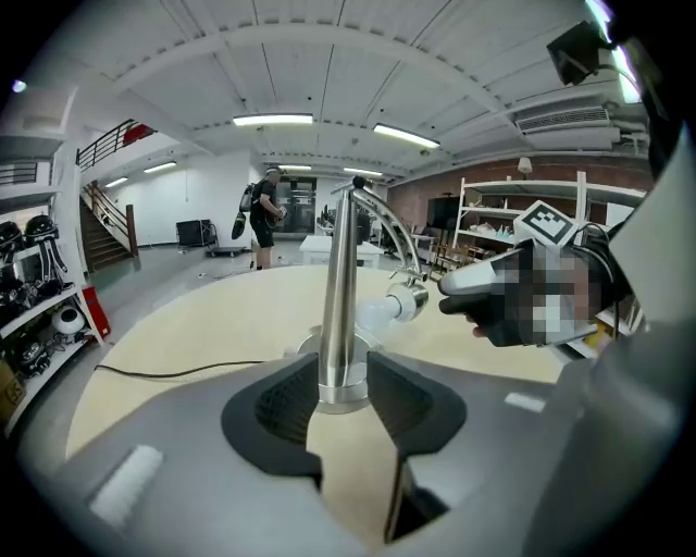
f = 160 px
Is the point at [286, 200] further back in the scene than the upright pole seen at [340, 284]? Yep
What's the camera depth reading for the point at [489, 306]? Around 0.15 m.
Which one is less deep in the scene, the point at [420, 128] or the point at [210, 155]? It's the point at [420, 128].
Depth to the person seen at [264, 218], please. 2.12 m.
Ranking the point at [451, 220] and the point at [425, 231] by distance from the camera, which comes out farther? The point at [425, 231] is farther.
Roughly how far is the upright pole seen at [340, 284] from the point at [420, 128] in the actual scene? My estimate is 3.91 m.
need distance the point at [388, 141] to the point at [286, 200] I'd say 3.45 m.
